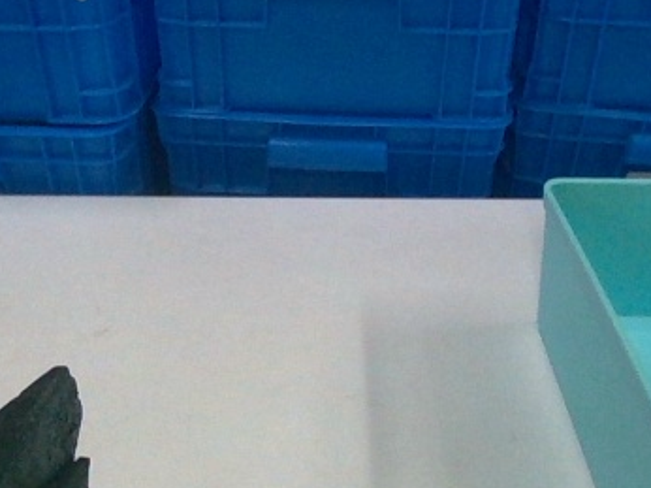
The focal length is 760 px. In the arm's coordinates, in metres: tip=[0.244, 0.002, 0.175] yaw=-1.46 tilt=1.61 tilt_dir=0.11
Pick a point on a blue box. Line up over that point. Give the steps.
Blue box: at (595, 300)
Where the gripper would land: below the image
Error right in the image ≈ 0.117 m
Error up in the image ≈ 0.217 m
Image right, in the arm's axes = (cos(yaw), sin(yaw)) = (cos(-1.46), sin(-1.46)) = (0.111, -0.994)
Image up, in the arm's axes = (-sin(yaw), cos(yaw)) = (0.994, 0.111)
Move = error right × image right + error up × image up = 0.117 × (0.111, -0.994) + 0.217 × (0.994, 0.111) = (0.229, -0.092) m
Goal = tip + move = (0.244, 0.002) + (0.229, -0.092) = (0.473, -0.090) m
Distance to move = √(0.229² + (-0.092)²) = 0.247 m
Lined up already (within 0.02 m)? 0.247 ≥ 0.02, so no
